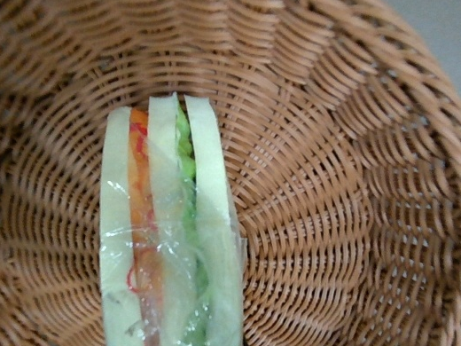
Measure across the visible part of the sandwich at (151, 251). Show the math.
True span: about 4.9 cm
Edges: (99, 251), (244, 251)
Span in the image = 244 - 99 = 145 px
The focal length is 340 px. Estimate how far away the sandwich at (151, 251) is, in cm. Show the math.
Distance from the camera = focal length * true span / span in the image = 340 * 4.9 / 145 = 11.5 cm
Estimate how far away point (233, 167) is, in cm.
18.6
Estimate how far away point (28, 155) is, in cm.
18.4
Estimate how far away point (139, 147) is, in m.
0.128
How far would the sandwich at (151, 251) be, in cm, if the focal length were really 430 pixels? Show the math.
Distance from the camera = focal length * true span / span in the image = 430 * 4.9 / 145 = 14.5 cm
